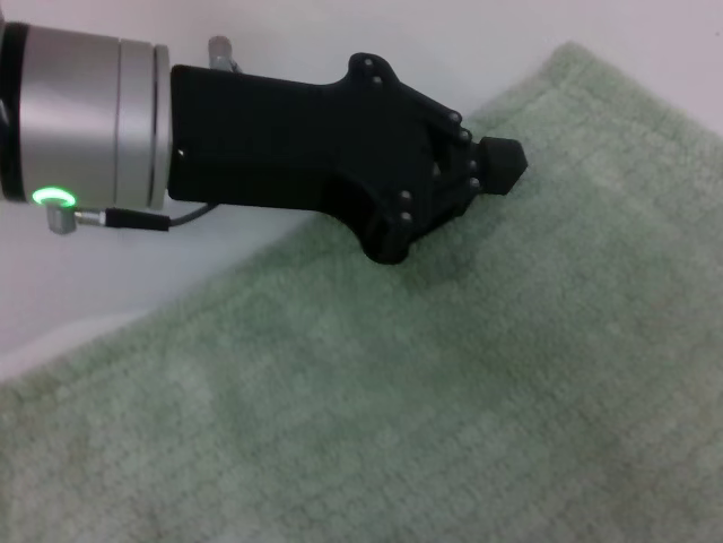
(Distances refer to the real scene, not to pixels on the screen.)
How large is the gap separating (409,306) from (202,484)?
10.4 cm

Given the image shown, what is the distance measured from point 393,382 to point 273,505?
0.06 metres

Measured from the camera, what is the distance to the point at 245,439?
0.26m

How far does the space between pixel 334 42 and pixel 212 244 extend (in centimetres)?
13.4

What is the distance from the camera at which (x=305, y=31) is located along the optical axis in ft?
1.21

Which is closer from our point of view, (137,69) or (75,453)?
(137,69)

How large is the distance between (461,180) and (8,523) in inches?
8.39

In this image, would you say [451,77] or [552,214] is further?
[451,77]

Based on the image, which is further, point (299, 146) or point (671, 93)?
point (671, 93)

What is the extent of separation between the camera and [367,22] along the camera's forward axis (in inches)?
14.55

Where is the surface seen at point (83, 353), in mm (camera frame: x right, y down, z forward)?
(-117, 33, 283)

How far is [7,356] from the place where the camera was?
0.941 ft

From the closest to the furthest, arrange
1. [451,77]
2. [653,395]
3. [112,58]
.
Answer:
1. [112,58]
2. [653,395]
3. [451,77]

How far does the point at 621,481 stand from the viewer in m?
0.24

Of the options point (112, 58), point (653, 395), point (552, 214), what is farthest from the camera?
point (552, 214)

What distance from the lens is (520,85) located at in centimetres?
33.4

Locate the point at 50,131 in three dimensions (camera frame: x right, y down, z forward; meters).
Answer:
(-0.096, -0.043, 0.208)

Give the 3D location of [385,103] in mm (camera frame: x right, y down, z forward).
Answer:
(6, -66, 265)

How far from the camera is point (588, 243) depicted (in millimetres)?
285

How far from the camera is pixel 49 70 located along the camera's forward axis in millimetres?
208

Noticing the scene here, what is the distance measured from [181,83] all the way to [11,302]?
13.8 cm

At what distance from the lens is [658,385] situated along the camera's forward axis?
251mm

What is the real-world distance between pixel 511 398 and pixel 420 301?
0.05 m
